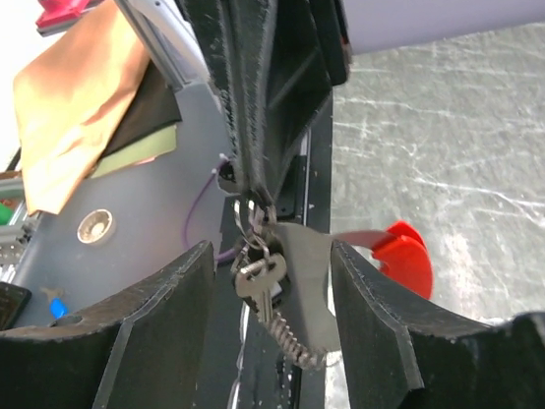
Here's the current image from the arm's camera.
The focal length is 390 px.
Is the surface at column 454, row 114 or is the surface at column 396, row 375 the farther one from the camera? the surface at column 454, row 114
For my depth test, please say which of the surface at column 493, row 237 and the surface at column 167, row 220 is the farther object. the surface at column 167, row 220
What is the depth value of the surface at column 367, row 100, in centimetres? 64.6 cm
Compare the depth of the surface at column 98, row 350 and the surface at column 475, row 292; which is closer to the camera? the surface at column 98, row 350
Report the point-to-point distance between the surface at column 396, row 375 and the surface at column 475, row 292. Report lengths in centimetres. 42.8 cm
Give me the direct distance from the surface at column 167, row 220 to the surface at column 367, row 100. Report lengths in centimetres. 38.5 cm
